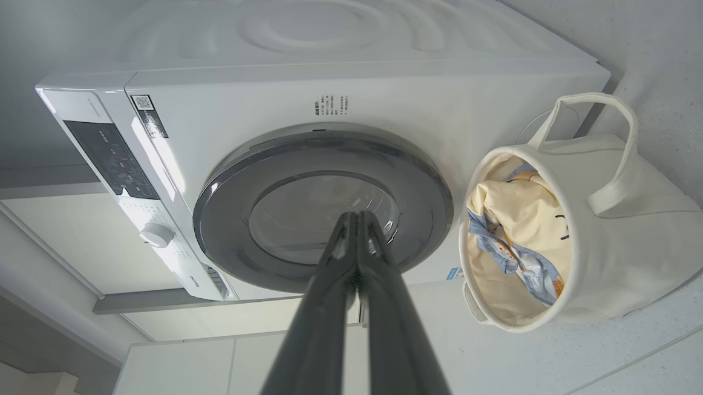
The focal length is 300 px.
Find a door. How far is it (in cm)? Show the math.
Location: (227, 202)
Edge pixels: (194, 232), (444, 180)
Apparent span = √((444 - 194)² + (232 - 180)²) = 255 px
Physical span ≈ 44.8 cm
Distance = focal length · physical span / apparent span = 300 · 44.8 / 255 = 52.7 cm
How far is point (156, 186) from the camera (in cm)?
53.3
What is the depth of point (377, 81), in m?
0.418
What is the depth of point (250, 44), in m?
0.499
